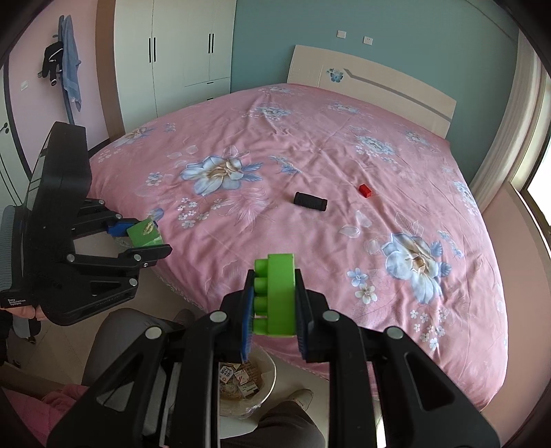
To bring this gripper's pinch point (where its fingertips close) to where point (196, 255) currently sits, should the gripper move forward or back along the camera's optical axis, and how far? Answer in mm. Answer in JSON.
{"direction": "forward", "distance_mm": 299}

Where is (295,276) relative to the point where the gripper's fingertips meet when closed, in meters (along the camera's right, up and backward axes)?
(0.010, 0.010, 0.020)

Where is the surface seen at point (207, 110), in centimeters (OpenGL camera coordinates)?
(-37.6, 65.8, -104.4)

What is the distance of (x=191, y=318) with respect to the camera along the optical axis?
0.796 meters

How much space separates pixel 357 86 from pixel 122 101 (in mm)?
2285

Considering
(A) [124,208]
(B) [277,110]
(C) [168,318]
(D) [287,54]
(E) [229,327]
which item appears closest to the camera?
(E) [229,327]

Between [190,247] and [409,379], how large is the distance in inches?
17.86

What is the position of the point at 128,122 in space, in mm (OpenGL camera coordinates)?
(-1388, 986, -1501)

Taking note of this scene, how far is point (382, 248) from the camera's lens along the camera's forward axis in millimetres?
464

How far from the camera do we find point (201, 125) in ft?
2.894

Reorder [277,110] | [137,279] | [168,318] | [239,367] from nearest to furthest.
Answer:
1. [137,279]
2. [239,367]
3. [168,318]
4. [277,110]

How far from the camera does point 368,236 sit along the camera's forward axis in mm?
492

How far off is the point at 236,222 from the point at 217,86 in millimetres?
2613

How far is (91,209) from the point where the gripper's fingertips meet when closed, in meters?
0.193

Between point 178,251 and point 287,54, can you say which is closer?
point 178,251

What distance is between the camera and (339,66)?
1.639m

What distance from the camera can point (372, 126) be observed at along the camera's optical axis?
1203mm

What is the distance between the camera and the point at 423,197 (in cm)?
67.0

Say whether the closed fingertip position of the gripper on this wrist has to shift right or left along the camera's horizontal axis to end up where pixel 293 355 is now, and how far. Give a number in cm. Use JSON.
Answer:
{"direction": "right", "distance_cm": 4.2}

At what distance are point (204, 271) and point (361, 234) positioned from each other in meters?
0.379

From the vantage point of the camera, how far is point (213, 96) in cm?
230.1

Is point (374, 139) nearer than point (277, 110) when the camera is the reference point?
Yes

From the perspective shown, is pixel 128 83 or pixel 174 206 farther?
pixel 128 83

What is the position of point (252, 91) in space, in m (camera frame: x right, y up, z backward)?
(-0.173, 1.114, -1.495)

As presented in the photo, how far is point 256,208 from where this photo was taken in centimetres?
51.8

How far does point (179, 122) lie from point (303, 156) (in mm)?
658

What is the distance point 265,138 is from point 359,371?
853mm
